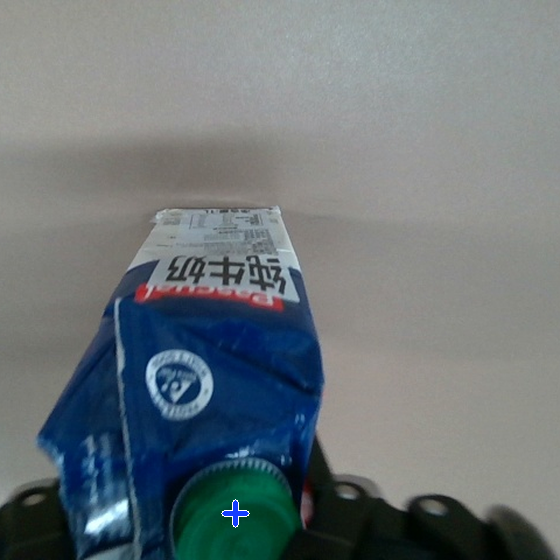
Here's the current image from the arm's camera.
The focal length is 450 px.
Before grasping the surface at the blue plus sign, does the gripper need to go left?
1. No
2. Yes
1. No
